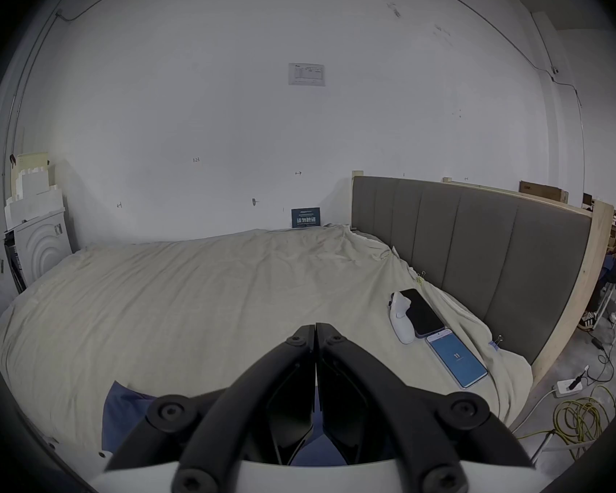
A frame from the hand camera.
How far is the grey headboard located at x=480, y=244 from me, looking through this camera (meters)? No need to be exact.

0.35

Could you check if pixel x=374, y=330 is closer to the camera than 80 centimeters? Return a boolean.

true

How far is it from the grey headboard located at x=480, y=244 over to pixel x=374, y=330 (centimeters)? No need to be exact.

31

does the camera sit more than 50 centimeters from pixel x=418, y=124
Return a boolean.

true

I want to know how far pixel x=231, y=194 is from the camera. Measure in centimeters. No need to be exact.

115

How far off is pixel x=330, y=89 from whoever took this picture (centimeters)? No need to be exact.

102

